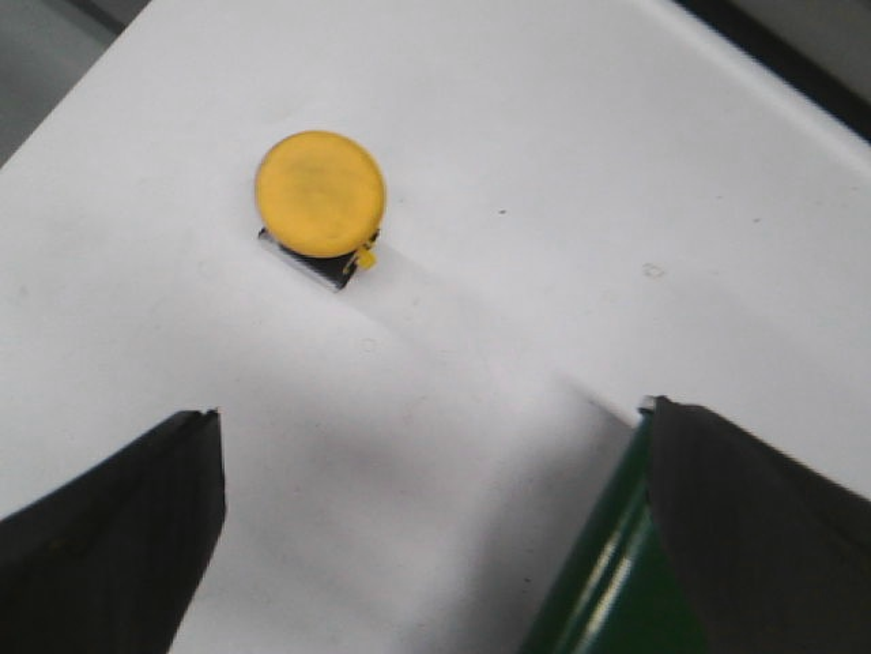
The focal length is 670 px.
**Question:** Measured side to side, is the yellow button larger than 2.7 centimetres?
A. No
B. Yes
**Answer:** B.

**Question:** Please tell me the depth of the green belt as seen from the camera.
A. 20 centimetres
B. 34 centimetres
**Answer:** A.

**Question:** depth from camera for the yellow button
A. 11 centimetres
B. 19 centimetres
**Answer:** B.

